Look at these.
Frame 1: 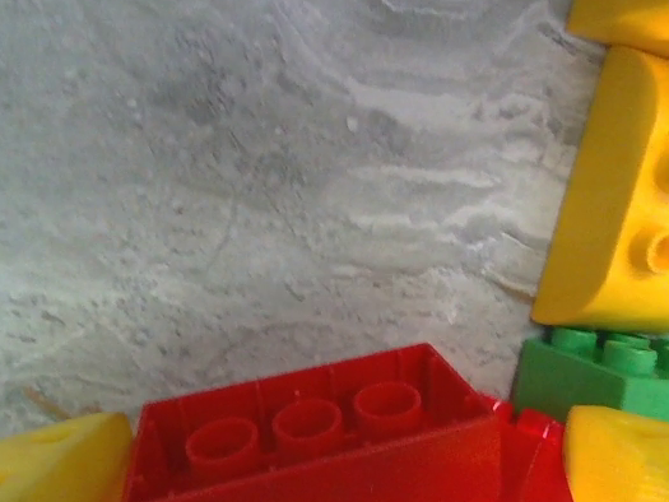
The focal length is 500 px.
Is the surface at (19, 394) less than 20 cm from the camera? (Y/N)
Y

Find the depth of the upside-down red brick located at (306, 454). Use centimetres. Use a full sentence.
In this image, the depth of the upside-down red brick located at (306, 454) is roughly 8.2 cm.

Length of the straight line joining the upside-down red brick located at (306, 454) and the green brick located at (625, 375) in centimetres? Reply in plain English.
Straight-line distance, the upside-down red brick located at (306, 454) to the green brick located at (625, 375): 6.7 cm.

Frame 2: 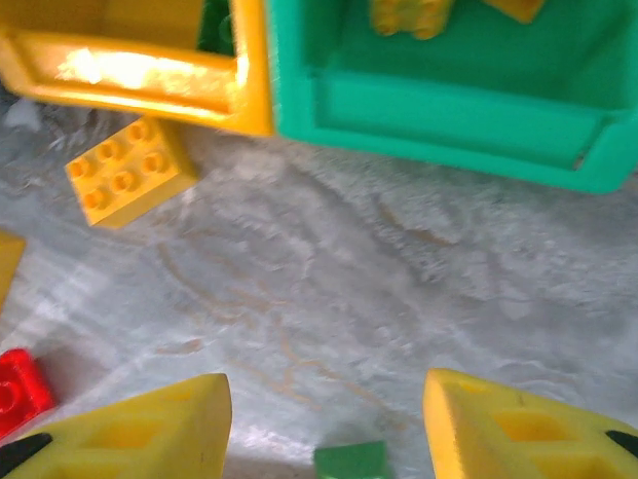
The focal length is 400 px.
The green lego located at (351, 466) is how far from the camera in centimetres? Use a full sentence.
The scene depth at the green lego located at (351, 466) is 15.9 cm.

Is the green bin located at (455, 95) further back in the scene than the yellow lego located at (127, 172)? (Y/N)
N

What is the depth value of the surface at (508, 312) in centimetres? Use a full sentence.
From where the picture was taken, the surface at (508, 312) is about 16.3 cm away.

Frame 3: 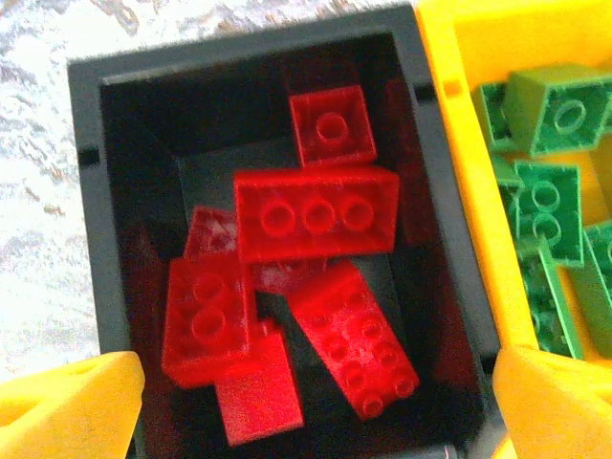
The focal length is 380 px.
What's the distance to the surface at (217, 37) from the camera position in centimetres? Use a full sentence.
The distance from the camera to the surface at (217, 37) comes out to 12.7 cm.

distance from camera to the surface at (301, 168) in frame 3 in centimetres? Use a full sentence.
The z-distance from the camera to the surface at (301, 168) in frame 3 is 15.5 cm.

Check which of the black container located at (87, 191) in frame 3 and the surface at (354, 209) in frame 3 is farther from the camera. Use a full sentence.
Of the black container located at (87, 191) in frame 3 and the surface at (354, 209) in frame 3, the one with the larger depth is the surface at (354, 209) in frame 3.

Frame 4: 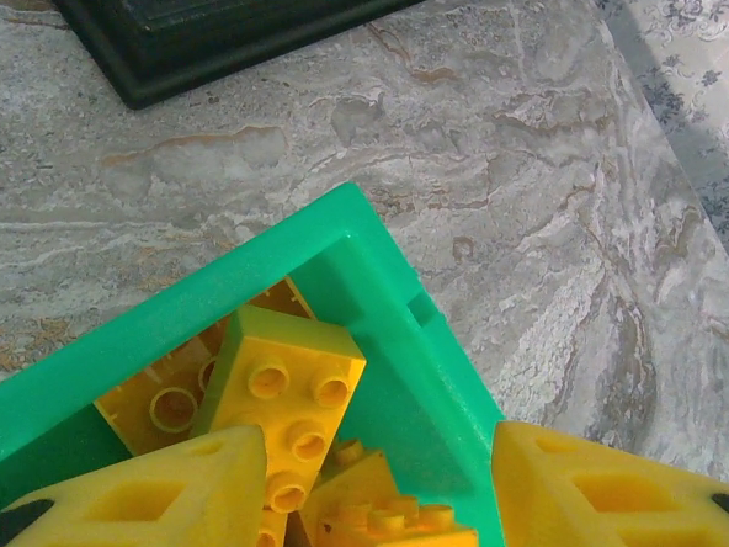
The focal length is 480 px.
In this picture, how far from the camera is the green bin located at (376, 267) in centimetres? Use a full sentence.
The camera sees the green bin located at (376, 267) at a depth of 11.3 cm.

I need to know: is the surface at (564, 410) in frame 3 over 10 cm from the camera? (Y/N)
N

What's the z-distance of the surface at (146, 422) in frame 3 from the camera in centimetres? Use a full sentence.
The surface at (146, 422) in frame 3 has a depth from the camera of 11.3 cm.

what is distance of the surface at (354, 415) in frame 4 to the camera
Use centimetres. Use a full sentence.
The range from the camera to the surface at (354, 415) in frame 4 is 15.0 cm.

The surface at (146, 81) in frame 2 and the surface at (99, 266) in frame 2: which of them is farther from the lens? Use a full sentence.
Ranking the surface at (146, 81) in frame 2 and the surface at (99, 266) in frame 2 by depth, the farther comes out as the surface at (99, 266) in frame 2.

